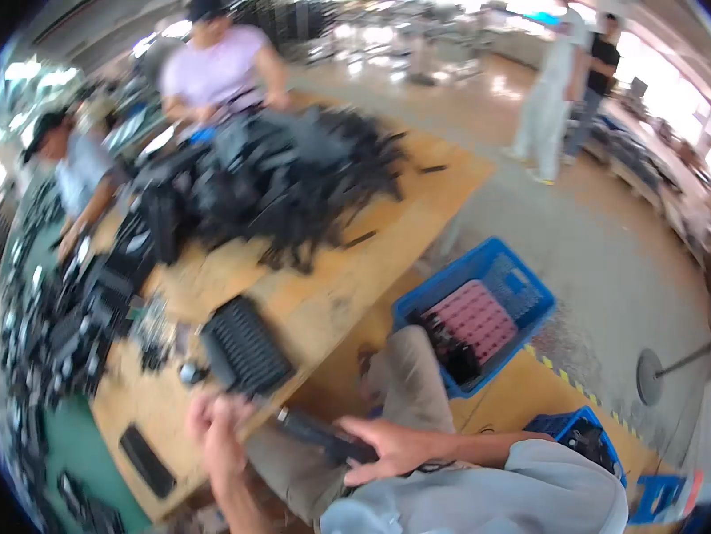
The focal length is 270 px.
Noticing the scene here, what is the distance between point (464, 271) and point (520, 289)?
0.951 ft

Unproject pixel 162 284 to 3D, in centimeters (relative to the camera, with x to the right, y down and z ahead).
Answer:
(-44.7, 3.7, 51.8)

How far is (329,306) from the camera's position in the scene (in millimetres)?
476

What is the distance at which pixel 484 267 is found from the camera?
3.824 feet

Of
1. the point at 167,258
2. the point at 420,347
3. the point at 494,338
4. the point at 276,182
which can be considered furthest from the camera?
the point at 494,338

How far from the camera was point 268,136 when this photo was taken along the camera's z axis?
52.0cm

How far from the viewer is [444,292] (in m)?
1.128

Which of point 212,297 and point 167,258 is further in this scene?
point 167,258

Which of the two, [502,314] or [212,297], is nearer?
[212,297]

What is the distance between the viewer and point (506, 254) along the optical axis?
3.471 feet

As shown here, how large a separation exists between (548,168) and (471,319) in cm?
143.0

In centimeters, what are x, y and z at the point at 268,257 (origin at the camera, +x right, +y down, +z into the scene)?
(-17.6, -2.0, 53.6)

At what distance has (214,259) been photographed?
532 mm

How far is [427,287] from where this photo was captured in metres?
0.999

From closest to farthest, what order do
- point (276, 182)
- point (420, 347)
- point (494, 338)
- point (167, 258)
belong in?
point (276, 182) → point (167, 258) → point (420, 347) → point (494, 338)

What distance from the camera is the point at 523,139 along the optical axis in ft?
5.130

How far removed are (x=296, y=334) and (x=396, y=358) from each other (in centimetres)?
33.9

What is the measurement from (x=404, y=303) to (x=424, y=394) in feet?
1.456

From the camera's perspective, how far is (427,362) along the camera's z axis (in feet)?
2.149

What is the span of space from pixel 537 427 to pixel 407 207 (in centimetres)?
101.7

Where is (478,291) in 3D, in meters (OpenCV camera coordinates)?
(0.604, 0.119, 1.251)

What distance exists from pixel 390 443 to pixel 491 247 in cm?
102.7
